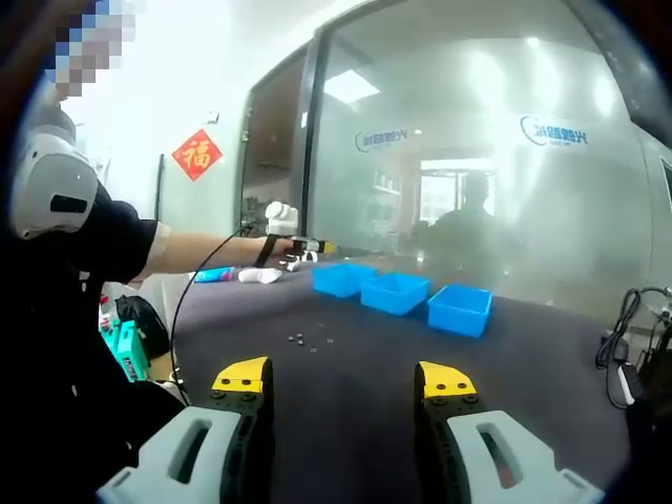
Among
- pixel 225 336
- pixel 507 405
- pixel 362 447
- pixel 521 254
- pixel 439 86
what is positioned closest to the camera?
pixel 362 447

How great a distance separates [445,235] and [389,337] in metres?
0.44

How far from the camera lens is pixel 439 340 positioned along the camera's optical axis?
1.116ft

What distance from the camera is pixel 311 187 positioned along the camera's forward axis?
1.05 meters

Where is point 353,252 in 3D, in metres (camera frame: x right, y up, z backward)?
(0.023, 0.027, -0.926)

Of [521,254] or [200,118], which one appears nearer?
[521,254]

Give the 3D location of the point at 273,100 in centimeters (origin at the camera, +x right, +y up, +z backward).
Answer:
(-59.5, 127.2, -137.7)

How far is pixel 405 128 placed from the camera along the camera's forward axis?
2.280 feet

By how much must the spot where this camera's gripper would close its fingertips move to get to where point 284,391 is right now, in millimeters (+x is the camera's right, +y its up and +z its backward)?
(-84, -95, -87)

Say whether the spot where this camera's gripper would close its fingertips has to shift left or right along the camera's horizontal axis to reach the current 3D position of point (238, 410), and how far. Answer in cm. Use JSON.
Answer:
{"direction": "left", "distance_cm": 5.1}

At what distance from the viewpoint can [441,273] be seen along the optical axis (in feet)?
2.25

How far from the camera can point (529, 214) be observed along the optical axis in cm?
47.4

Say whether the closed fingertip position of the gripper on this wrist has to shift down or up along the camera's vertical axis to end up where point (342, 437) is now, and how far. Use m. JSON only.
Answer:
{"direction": "down", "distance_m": 0.107}

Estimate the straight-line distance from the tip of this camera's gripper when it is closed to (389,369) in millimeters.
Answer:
173

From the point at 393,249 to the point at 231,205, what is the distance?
147.6 centimetres

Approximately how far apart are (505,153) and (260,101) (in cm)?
190.0

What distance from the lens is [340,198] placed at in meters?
0.94

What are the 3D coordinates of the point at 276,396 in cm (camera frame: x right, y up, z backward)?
(-7.9, -15.2, -20.3)

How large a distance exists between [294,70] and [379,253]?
5.045 feet

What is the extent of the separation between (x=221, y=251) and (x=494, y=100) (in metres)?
0.89

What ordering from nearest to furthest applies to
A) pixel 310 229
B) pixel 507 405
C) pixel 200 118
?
1. pixel 507 405
2. pixel 310 229
3. pixel 200 118

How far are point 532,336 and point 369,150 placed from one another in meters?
0.82

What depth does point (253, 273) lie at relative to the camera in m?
0.63

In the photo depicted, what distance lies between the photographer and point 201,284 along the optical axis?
56.4 centimetres

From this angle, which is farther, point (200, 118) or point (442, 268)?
point (200, 118)

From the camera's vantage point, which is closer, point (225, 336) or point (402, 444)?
point (402, 444)

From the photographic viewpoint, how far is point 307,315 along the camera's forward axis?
0.43 m
